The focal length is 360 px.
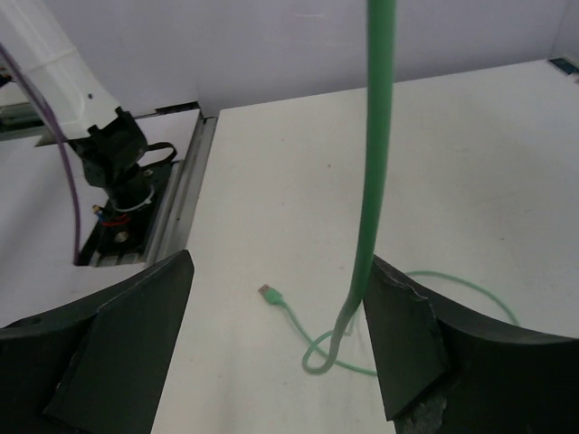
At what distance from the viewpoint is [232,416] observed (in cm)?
31.8

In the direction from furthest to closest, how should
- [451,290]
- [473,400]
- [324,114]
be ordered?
[324,114] → [451,290] → [473,400]

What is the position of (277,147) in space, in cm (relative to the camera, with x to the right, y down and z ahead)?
(-2.2, -12.9, 61.5)

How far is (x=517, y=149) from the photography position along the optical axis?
51.2 centimetres

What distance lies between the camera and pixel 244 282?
423mm

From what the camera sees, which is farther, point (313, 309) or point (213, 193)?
point (213, 193)

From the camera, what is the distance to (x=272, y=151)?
23.97 inches

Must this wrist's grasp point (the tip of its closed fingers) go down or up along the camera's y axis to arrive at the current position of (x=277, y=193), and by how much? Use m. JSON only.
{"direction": "up", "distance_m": 0.060}

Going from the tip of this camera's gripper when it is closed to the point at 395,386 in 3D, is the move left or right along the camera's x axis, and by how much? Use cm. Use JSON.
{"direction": "right", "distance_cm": 3.7}

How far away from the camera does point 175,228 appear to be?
0.522m

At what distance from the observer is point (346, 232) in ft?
1.481

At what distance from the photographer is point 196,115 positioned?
0.746 m

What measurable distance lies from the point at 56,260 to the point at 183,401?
1.017 ft

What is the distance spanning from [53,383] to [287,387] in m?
0.296

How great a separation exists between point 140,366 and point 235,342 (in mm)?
283

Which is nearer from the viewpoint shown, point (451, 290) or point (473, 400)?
point (473, 400)

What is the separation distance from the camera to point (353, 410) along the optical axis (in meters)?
0.306

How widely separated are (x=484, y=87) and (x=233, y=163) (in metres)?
0.481

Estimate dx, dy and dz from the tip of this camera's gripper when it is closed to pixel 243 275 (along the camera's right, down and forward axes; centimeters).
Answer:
(-4.9, 4.8, 28.1)

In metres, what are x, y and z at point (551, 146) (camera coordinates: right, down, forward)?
(0.377, -0.110, 0.505)

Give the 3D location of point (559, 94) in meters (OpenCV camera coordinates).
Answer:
(0.457, -0.217, 0.594)

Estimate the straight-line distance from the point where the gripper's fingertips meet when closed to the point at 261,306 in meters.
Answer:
0.259

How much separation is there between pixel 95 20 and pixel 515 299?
801 millimetres

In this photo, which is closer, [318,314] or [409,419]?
[409,419]

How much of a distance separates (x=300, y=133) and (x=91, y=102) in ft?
1.100

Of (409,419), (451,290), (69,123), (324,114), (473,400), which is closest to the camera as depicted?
(473,400)

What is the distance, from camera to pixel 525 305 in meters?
0.347
